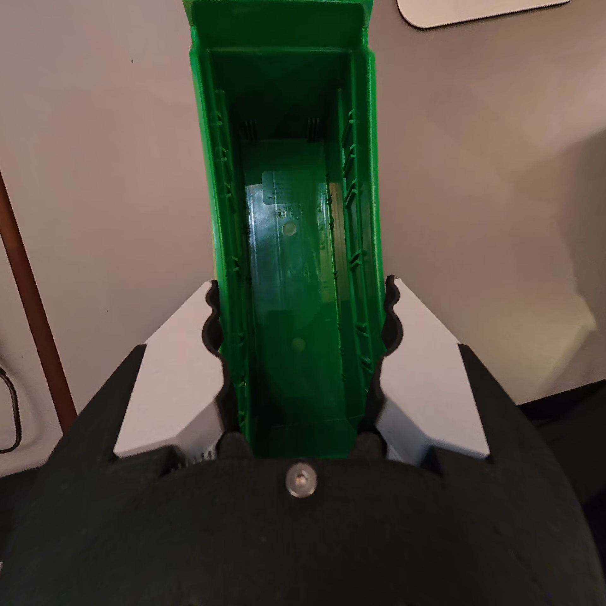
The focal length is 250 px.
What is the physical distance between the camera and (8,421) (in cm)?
26.4

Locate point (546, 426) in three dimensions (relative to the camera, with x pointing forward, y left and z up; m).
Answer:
(0.331, -0.317, -0.161)

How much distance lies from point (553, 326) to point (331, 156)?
0.34 meters

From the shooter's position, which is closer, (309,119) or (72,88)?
(309,119)

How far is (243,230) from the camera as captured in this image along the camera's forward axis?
20.8cm

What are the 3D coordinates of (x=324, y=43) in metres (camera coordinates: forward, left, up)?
(0.160, -0.013, 0.163)

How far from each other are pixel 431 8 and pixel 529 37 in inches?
4.85

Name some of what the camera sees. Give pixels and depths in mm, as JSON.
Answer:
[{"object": "brown strip", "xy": [29, 295], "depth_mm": 263}]

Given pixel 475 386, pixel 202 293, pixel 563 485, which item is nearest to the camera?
pixel 563 485

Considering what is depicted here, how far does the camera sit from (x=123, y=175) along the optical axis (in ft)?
0.88

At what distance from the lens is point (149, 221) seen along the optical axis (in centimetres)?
27.2

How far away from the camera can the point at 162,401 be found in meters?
0.07

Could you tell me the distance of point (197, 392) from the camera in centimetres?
7.0

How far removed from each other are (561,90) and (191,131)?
433mm

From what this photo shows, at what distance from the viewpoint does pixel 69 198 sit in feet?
0.87

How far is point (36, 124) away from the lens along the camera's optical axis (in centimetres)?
25.9

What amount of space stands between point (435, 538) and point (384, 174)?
1.044 feet

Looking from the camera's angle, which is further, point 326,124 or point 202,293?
point 326,124
